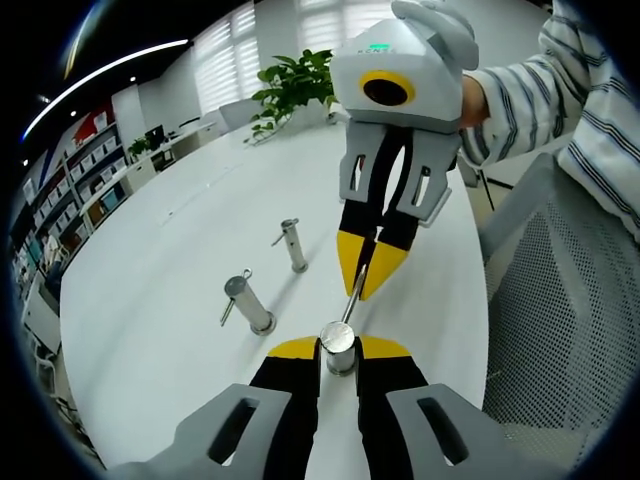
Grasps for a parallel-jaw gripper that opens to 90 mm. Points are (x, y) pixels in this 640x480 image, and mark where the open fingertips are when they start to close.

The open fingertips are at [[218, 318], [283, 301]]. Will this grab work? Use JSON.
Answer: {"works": true}

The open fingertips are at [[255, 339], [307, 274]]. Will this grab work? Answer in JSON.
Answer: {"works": false, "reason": "slips"}

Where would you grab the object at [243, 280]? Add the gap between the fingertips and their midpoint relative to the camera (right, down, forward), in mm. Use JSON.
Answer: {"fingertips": [[230, 315], [269, 302]], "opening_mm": 37, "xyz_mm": [-71, 55, 162]}

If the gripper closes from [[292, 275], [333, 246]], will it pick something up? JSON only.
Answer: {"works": false, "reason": "misses"}

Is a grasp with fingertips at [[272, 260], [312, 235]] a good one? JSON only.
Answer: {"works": true}

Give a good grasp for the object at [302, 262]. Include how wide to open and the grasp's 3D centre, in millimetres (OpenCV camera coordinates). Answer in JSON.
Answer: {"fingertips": [[280, 270], [305, 226]], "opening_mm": 64, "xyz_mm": [-42, 2, 215]}

